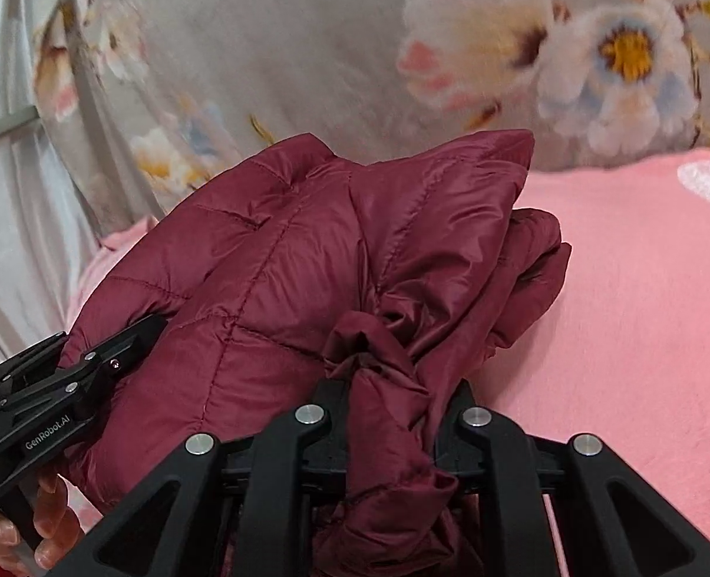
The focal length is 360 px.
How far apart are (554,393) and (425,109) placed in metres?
0.32

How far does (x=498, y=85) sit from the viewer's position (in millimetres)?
321

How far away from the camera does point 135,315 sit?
16.6cm

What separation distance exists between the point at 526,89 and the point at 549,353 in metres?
0.28

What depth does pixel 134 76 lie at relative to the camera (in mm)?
443

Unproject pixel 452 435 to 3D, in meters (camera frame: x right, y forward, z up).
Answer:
(0.021, 0.076, -0.034)

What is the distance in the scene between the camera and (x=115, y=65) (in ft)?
1.44

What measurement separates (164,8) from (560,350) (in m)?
0.60

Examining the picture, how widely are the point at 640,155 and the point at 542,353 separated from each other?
32.3cm

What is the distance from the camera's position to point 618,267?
0.767 ft

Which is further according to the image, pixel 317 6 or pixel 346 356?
pixel 317 6

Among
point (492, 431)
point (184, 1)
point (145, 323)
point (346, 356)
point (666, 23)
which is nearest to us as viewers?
point (492, 431)

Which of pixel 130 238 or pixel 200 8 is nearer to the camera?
pixel 200 8

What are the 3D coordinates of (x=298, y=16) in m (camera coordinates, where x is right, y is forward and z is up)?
(-0.071, 0.313, 0.293)

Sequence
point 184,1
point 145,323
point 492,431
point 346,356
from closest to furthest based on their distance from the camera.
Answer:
point 492,431, point 346,356, point 145,323, point 184,1

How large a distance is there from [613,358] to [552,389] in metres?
0.05

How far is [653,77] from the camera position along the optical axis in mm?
246

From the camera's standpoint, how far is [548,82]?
301 mm

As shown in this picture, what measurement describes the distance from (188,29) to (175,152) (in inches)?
9.13

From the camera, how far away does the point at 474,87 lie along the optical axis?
1.081 feet

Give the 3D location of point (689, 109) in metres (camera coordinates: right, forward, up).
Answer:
(0.396, 0.251, 0.204)

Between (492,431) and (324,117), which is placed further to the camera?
(324,117)

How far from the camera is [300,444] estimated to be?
7.1 cm
